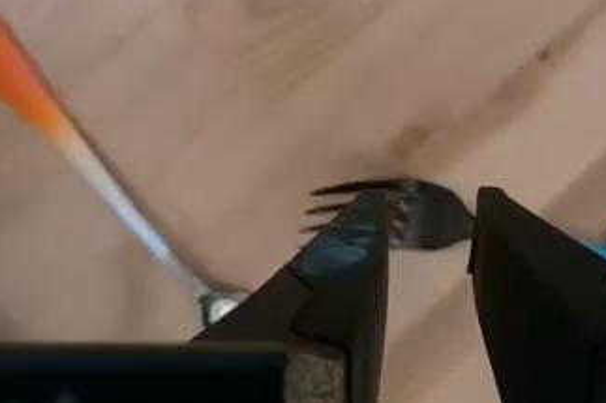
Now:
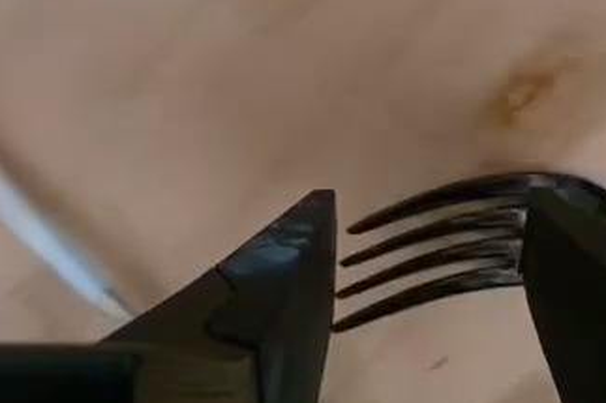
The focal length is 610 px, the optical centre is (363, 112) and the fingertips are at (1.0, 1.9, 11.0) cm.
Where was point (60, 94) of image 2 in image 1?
[150, 137]
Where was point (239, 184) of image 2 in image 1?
[244, 189]
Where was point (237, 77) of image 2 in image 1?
[248, 130]
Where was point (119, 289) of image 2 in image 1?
[176, 253]
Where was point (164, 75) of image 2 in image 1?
[207, 128]
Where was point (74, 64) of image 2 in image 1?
[159, 121]
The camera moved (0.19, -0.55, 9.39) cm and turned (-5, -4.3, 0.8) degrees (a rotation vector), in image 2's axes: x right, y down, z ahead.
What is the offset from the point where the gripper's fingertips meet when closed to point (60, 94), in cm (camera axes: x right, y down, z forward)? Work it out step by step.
Same point in image 1: (150, 137)
Lens distortion: small
Corrected for the turn = (150, 137) rotated by (5, 4.3, -0.8) degrees = (200, 86)
Parallax in x = 200 - 60 = 140 px
Pixels from centre = 200 - 363 = -163 px
Depth = (focal length · move right - pixels from centre · move ahead) / parallax = (610 · 0.19 - (-163) · 9.39) / 140 = (115.9 - (-1530.57)) / 140 = 1646.47 / 140 = 11.8 cm
Right of the camera = (x - centre x) · depth / focal length = (60 - 363) · 11.8 / 610 = -5.9 cm
Down from the camera = (y - centre y) · depth / focal length = (94 - 112) · 11.8 / 610 = -0.3 cm
From the fingertips = (right, down, depth) - fingertips = (-5.9, -0.3, 11.8) - (1.0, 1.9, 11.0) = (-6.9, -2.2, 0.8) cm
Between the fingers? no
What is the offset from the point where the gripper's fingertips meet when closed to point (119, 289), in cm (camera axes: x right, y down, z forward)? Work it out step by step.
Same point in image 1: (176, 253)
Lens distortion: small
Corrected for the turn = (176, 253) rotated by (5, 4.3, -0.8) degrees = (229, 198)
Parallax in x = 229 - 119 = 110 px
Pixels from centre = 229 - 363 = -134 px
Depth = (focal length · move right - pixels from centre · move ahead) / parallax = (610 · 0.19 - (-134) · 9.39) / 110 = (115.9 - (-1258.26)) / 110 = 1374.16 / 110 = 12.5 cm
Right of the camera = (x - centre x) · depth / focal length = (119 - 363) · 12.5 / 610 = -5.0 cm
Down from the camera = (y - centre y) · depth / focal length = (289 - 112) · 12.5 / 610 = 3.6 cm
From the fingertips = (right, down, depth) - fingertips = (-5.0, 3.6, 12.5) - (1.0, 1.9, 11.0) = (-6.0, 1.7, 1.5) cm
Between the fingers? no
